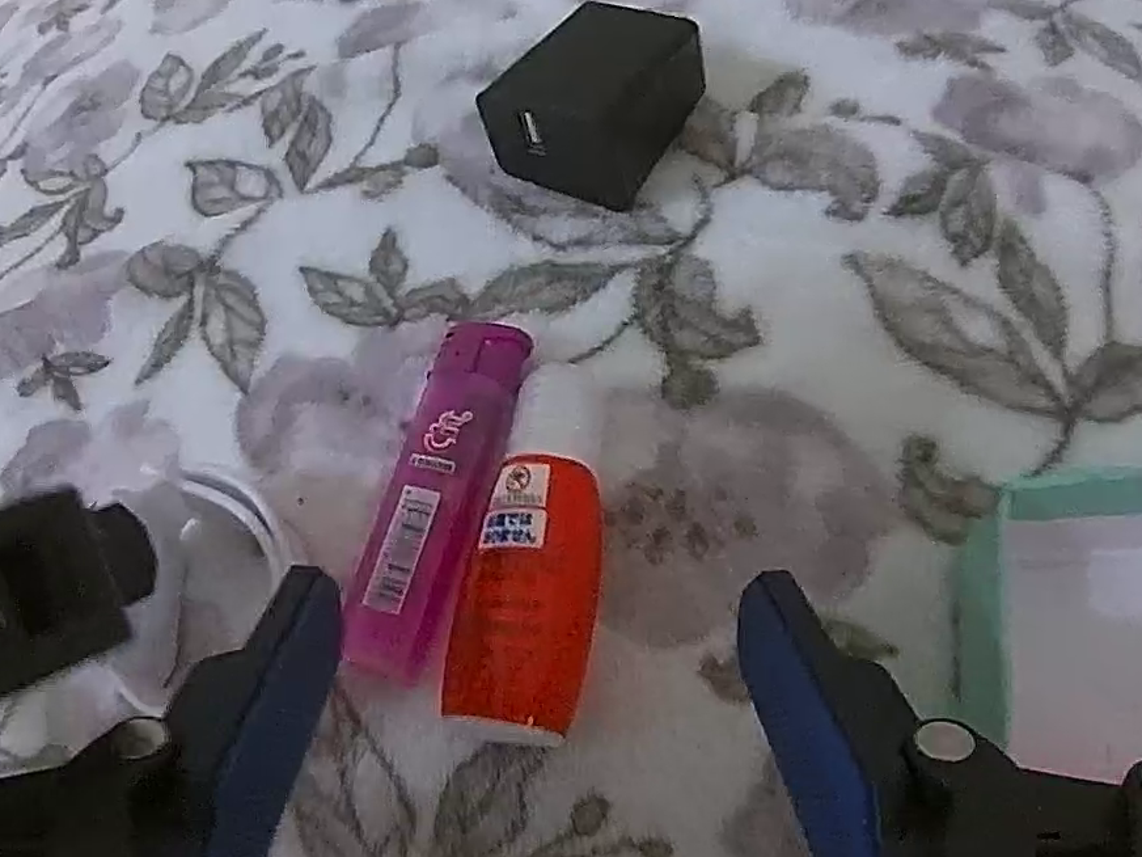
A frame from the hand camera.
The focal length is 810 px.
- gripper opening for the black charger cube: 46 mm
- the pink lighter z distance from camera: 163 mm
